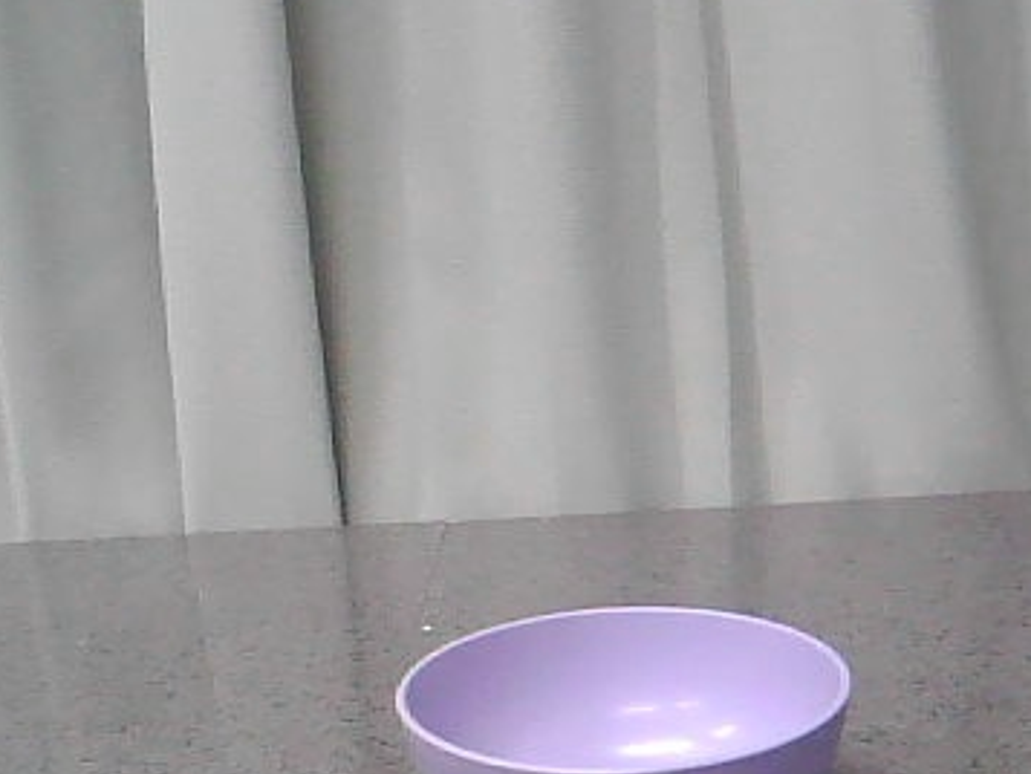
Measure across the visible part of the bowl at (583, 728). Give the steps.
Physical span ≈ 12.6 cm
Endpoints: (398, 703), (833, 763)
Apparent span = √((833 - 398)² + (763 - 703)²) = 439 px
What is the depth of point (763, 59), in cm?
81.8
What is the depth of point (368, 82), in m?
0.822
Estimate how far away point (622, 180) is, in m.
0.825
